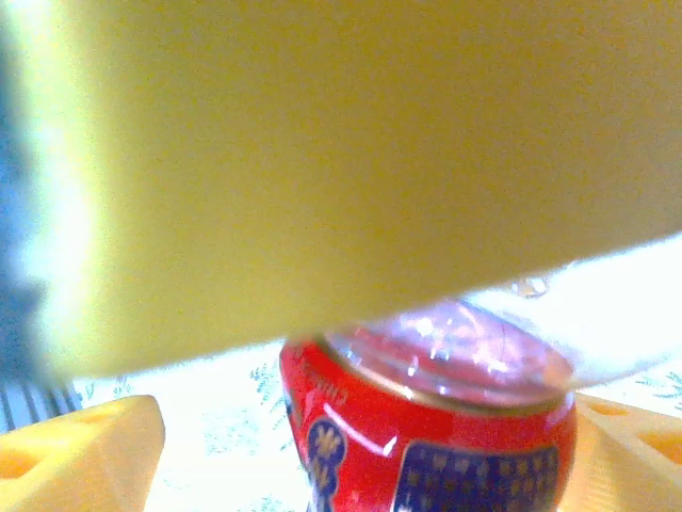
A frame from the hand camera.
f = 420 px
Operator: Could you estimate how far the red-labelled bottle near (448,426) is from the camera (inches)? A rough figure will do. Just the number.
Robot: 3
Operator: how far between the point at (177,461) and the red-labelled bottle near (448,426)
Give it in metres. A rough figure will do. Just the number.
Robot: 0.37
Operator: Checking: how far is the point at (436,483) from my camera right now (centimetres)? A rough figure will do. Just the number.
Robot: 7
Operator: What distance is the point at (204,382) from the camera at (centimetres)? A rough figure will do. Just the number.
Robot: 40
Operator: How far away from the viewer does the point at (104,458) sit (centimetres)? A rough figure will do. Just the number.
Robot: 7
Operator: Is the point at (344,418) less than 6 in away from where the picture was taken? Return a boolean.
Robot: True
